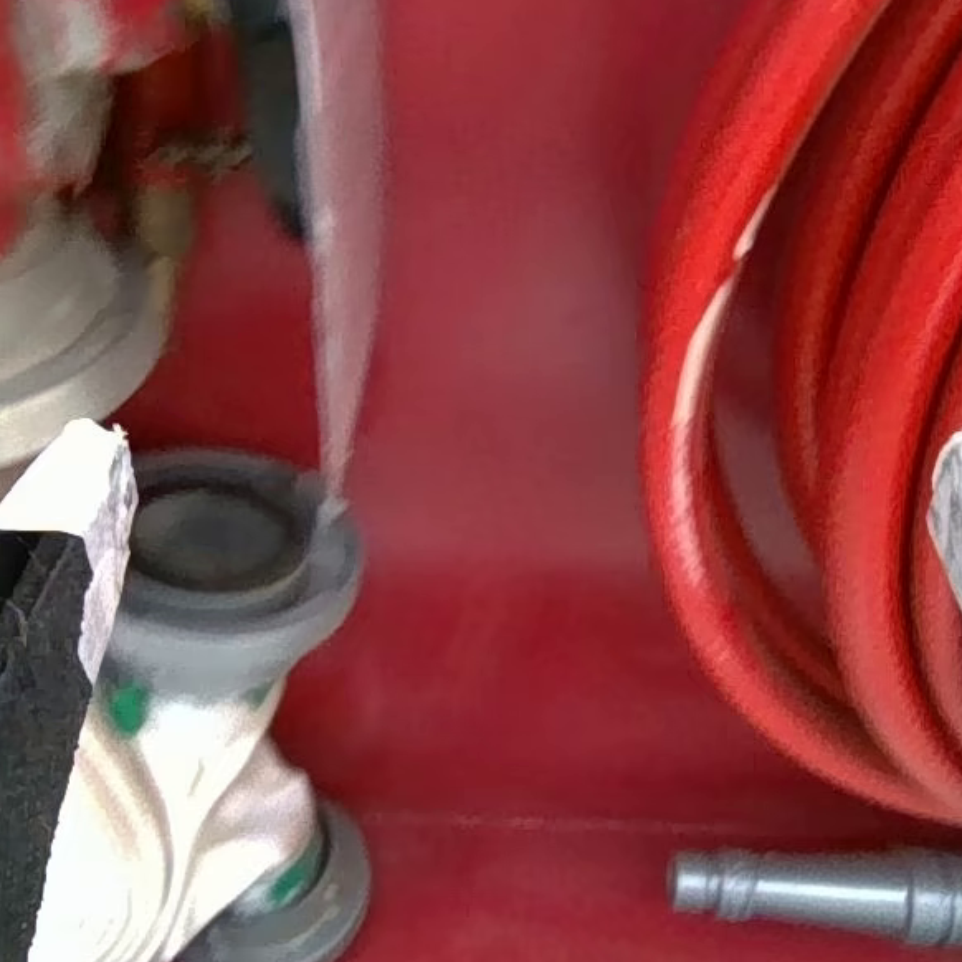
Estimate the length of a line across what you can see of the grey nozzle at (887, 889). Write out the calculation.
Physical size: about 3.7 cm
Edge pixels: (882, 935), (892, 853)
Size in pixels = sqrt((892 - 882)^2 + (935 - 853)^2) = 83 px
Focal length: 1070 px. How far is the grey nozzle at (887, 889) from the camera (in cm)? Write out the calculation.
Distance from the camera = focal length * physical size / size in pixels = 1070 * 3.7 / 83 = 47.7 cm
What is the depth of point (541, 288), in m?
0.375
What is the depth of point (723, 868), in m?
0.497
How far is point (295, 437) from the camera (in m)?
0.414
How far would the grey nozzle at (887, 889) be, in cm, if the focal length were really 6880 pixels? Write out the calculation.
Distance from the camera = focal length * physical size / size in pixels = 6880 * 3.7 / 83 = 306.7 cm
